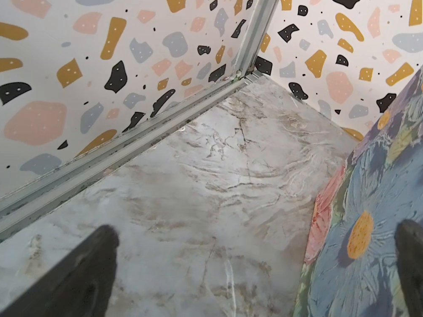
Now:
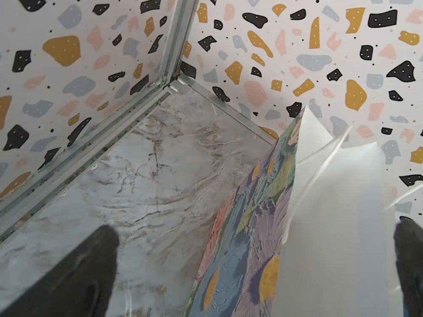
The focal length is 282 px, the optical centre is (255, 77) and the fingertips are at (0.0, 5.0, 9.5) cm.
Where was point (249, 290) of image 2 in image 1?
out of view
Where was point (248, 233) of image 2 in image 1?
out of view
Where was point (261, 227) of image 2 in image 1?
out of view
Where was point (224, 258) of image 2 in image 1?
[373, 196]
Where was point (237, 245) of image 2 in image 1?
[403, 164]
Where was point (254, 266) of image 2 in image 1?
out of view
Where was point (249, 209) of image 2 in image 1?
[403, 134]
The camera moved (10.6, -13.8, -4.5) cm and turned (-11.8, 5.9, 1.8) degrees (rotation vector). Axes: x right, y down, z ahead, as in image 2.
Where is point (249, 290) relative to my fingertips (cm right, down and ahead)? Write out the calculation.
Match in image 1: out of view, so can't triangulate
Estimated depth ≈ 20.5 cm
Right of the camera ≈ -0.4 cm
Down from the camera ≈ 14.5 cm
From the fingertips = (right, down, depth) − fingertips = (-0.4, 14.5, 20.5) − (0.0, 5.0, 9.5) = (-0.4, 9.5, 11.0) cm
Would closing now pinch that exact spot? no
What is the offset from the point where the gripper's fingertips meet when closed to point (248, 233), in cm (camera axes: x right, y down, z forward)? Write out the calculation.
Match in image 1: out of view, so can't triangulate
Estimated depth ≈ 25.8 cm
Right of the camera ≈ -0.6 cm
Down from the camera ≈ 13.3 cm
From the fingertips = (right, down, depth) − fingertips = (-0.6, 13.3, 25.8) − (0.0, 5.0, 9.5) = (-0.6, 8.3, 16.3) cm
Would closing now pinch that exact spot? no
